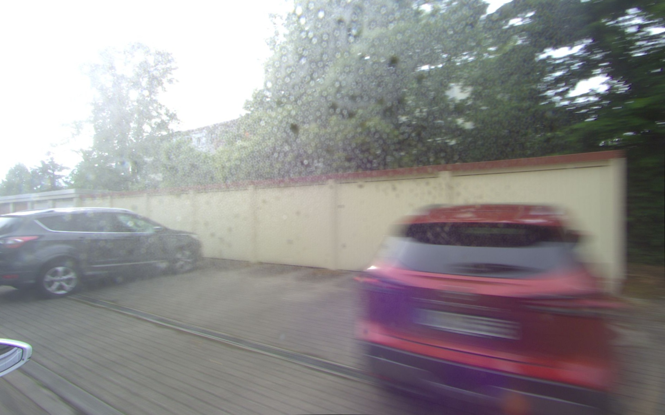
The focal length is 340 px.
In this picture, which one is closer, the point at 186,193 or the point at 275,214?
the point at 275,214

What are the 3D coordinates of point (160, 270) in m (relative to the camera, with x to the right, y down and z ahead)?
(-4.74, 1.50, 9.33)

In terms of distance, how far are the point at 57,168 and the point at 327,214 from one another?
3711 centimetres

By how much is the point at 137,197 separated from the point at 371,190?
1049cm

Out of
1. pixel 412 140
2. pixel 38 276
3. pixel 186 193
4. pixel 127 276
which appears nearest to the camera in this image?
pixel 38 276

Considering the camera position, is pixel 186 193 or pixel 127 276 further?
pixel 186 193

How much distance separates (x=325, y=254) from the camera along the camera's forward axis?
893 cm

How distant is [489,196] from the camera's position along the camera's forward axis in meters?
6.83

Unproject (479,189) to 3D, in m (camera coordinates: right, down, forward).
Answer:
(2.99, -0.48, 6.95)

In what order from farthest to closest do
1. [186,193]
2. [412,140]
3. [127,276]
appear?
1. [412,140]
2. [186,193]
3. [127,276]

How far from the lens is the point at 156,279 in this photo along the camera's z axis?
26.5 ft

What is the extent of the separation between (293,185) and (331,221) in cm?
161

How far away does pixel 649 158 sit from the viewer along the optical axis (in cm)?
847

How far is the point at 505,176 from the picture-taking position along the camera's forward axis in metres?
6.70

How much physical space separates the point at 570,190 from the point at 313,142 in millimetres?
8291

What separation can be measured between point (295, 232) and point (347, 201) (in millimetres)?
1849

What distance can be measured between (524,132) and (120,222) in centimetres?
1379

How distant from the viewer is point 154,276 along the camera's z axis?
853 cm

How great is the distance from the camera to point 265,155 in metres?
13.5

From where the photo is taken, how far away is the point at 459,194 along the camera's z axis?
23.5ft

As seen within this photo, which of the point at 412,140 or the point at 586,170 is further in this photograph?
the point at 412,140

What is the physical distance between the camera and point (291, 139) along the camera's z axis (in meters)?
13.9

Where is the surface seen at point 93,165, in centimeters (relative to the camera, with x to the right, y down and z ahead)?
(-2231, -438, 3167)
